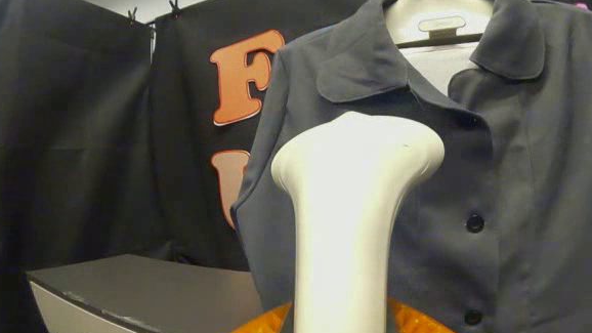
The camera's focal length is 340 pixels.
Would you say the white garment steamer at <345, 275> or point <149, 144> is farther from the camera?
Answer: point <149, 144>
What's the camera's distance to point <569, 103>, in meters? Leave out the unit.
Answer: 0.218
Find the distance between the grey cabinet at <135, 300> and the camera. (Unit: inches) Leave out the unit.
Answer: 18.0
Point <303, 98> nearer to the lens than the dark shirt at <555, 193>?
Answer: no
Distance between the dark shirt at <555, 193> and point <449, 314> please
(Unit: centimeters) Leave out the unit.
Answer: 15.0
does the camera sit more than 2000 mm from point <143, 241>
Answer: no
